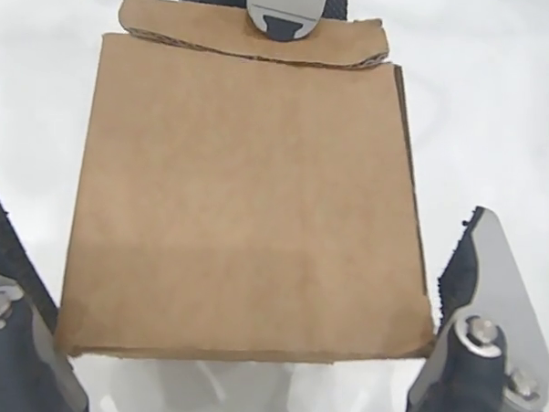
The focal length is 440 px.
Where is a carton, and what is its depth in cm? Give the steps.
Location: (242, 227)
Endpoints: (78, 193), (416, 210)
Span in pixels = sqrt((416 - 78)^2 + (210 - 193)^2) = 338 px
Actual span ≈ 7.9 cm
Depth = focal length * actual span / span in pixels = 440 * 7.9 / 338 = 10.3 cm
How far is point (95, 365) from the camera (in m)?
0.156
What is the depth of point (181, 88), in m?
0.113
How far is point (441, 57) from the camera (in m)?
0.232
